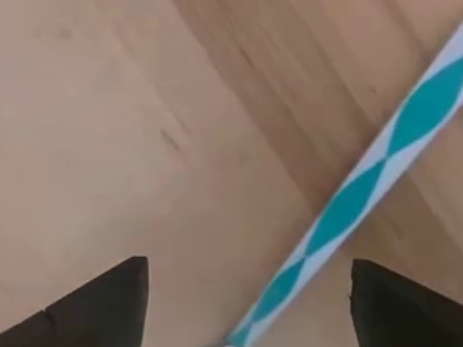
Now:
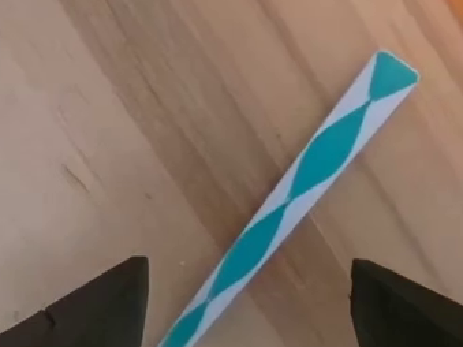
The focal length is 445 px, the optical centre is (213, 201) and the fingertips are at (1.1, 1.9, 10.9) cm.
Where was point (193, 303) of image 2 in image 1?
[290, 260]
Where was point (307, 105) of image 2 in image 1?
[405, 57]
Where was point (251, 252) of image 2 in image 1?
[348, 210]
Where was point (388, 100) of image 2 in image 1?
out of view
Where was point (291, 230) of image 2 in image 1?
[389, 188]
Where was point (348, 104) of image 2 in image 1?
[452, 53]
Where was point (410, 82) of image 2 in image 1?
out of view
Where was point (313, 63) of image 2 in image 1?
[410, 13]
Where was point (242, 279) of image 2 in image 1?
[338, 237]
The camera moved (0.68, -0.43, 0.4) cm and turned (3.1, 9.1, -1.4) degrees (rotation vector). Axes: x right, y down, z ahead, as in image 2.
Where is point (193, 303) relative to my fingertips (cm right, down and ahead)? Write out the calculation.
Same point in image 1: (290, 260)
Lens distortion: small
Without the rotation = (290, 260) rotated by (-3.1, -9.1, 1.4) degrees = (217, 285)
Parallax in x = 217 − 193 = 24 px
Pixels from centre = 217 − 213 = 4 px
Depth = (focal length × move right − pixels from centre × move ahead) ÷ parallax = (445 × 0.68 − 4 × 0.4) ÷ 24 = (302.6 − 1.6) ÷ 24 = 301 ÷ 24 = 12.5 cm
Right of the camera = (x − centre x) × depth ÷ focal length = (193 − 213) × 12.5 ÷ 445 = -0.6 cm
Down from the camera = (y − centre y) × depth ÷ focal length = (303 − 201) × 12.5 ÷ 445 = 2.9 cm
From the fingertips = (right, down, depth) − fingertips = (-0.6, 2.9, 12.5) − (1.1, 1.9, 10.9) = (-1.7, 1.0, 1.6) cm
Between the fingers? maybe
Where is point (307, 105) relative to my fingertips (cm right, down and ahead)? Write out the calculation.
Same point in image 1: (405, 57)
Lens distortion: small
Without the rotation = (405, 57) rotated by (-3.1, -9.1, 1.4) degrees = (327, 94)
Parallax in x = 327 − 307 = 20 px
Pixels from centre = 327 − 213 = 114 px
Depth = (focal length × move right − pixels from centre × move ahead) ÷ parallax = (445 × 0.68 − 114 × 0.4) ÷ 20 = (302.6 − 45.6) ÷ 20 = 257 ÷ 20 = 12.8 cm
Right of the camera = (x − centre x) × depth ÷ focal length = (307 − 213) × 12.8 ÷ 445 = 2.7 cm
Down from the camera = (y − centre y) × depth ÷ focal length = (105 − 201) × 12.8 ÷ 445 = -2.8 cm
From the fingertips = (right, down, depth) − fingertips = (2.7, -2.8, 12.8) − (1.1, 1.9, 10.9) = (1.6, -4.7, 1.9) cm
Between the fingers? no
